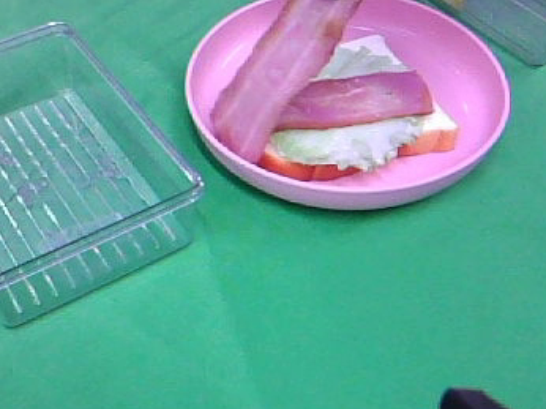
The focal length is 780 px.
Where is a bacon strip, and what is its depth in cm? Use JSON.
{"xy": [300, 41], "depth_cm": 45.2}
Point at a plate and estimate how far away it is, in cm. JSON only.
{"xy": [461, 71], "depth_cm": 54.4}
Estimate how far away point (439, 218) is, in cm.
47.8
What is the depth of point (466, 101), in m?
0.531
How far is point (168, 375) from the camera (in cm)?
41.1
